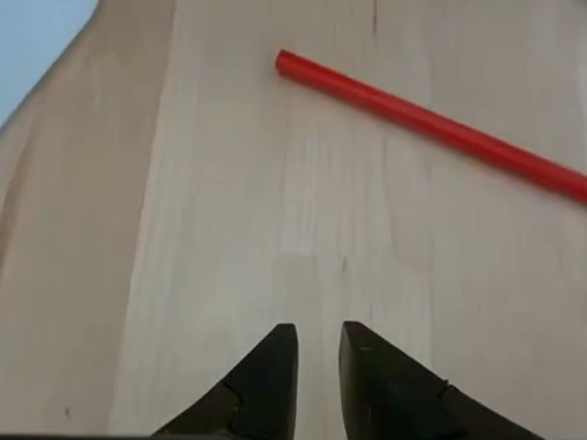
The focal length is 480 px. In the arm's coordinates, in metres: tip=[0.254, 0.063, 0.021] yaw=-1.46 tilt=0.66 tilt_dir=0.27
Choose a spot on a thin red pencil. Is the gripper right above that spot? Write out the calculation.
Thin red pencil: at (564, 181)
Spot straight below the gripper: (325, 359)
Gap right in the picture ≈ 0.074 m
Gap up in the picture ≈ 0.051 m
Picture right, in the arm's axes = (cos(yaw), sin(yaw)) = (cos(-1.46), sin(-1.46)) = (0.111, -0.994)
Picture up, in the arm's axes = (-sin(yaw), cos(yaw)) = (0.994, 0.111)
Move = gap right × picture right + gap up × picture up = 0.074 × (0.111, -0.994) + 0.051 × (0.994, 0.111) = (0.059, -0.068) m
Goal = tip + move = (0.254, 0.063) + (0.059, -0.068) = (0.313, -0.005) m
Distance to move = √(0.059² + (-0.068)²) = 0.090 m
Lined up (within 0.02 m)? 0.090 ≥ 0.02, so no
